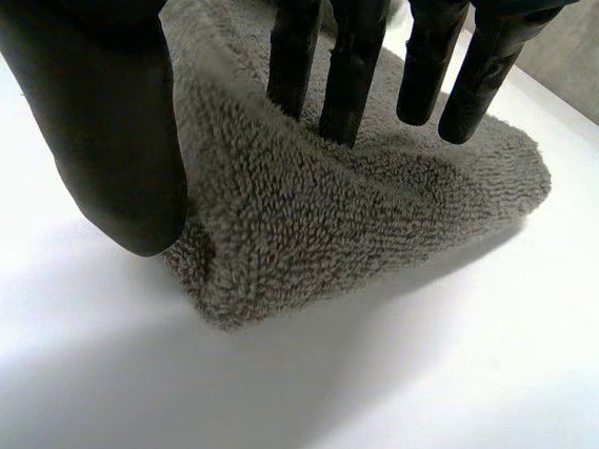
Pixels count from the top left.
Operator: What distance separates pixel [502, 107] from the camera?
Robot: Approx. 52.5 centimetres.
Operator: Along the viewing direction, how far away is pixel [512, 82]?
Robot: Approx. 60.9 centimetres.
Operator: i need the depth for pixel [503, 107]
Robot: Approx. 52.5 centimetres.
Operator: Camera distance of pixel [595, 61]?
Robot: Approx. 59.9 centimetres.
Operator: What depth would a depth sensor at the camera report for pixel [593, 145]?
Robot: Approx. 52.5 centimetres.
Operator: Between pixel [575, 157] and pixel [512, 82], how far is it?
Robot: Approx. 18.4 centimetres.
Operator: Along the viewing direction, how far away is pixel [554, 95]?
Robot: Approx. 63.4 centimetres.
